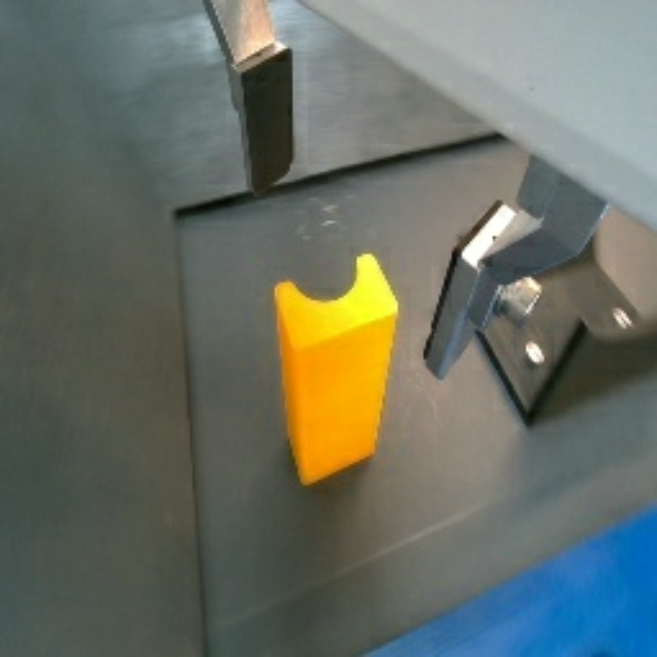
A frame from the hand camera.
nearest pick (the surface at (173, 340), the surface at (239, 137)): surface at (173, 340)
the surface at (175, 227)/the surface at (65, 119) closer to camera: surface at (65, 119)
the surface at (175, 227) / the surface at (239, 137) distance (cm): 8
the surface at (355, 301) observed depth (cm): 17
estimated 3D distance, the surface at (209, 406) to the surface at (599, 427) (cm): 25
